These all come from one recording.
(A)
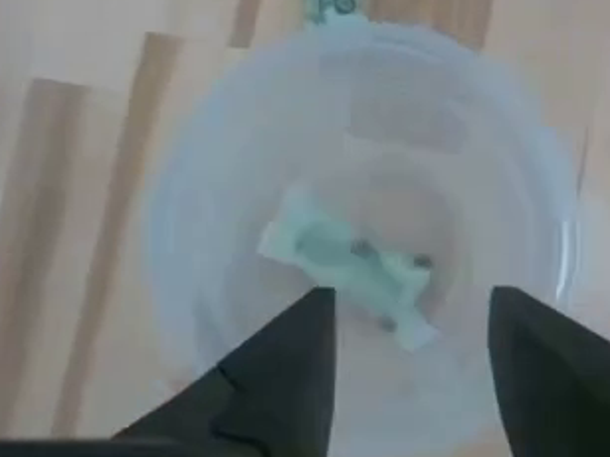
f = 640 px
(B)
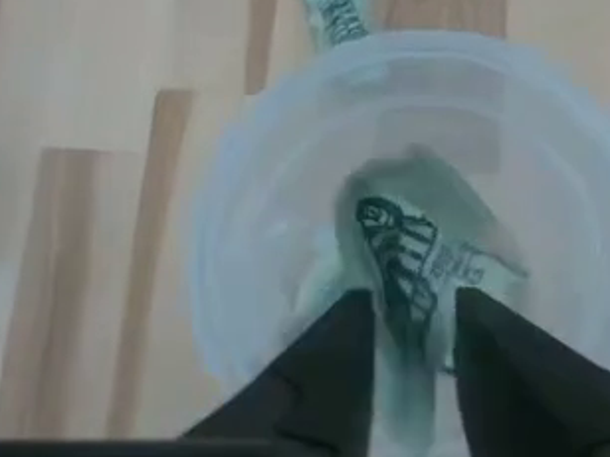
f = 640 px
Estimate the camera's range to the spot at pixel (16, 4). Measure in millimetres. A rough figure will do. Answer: approx. 275 mm
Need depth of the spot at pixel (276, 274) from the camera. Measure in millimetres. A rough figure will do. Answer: approx. 151 mm
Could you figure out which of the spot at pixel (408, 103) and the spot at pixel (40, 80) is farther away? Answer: the spot at pixel (40, 80)
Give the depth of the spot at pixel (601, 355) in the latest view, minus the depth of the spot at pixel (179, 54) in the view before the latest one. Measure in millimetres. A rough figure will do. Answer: -116 mm
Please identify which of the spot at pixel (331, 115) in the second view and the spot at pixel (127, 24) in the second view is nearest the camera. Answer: the spot at pixel (331, 115) in the second view
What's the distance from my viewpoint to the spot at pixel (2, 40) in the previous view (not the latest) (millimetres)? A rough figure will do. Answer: approx. 273 mm
